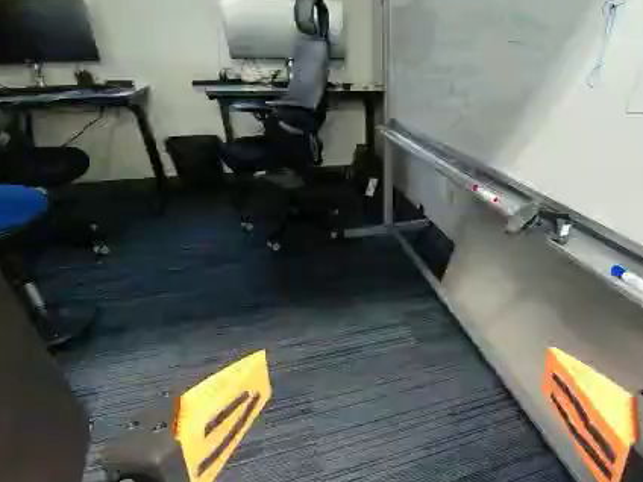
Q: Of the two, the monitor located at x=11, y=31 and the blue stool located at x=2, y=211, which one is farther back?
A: monitor
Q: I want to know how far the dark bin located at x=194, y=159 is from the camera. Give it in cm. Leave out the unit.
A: 304
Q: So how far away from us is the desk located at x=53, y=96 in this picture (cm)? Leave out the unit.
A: 261
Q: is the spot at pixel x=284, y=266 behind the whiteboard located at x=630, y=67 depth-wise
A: yes
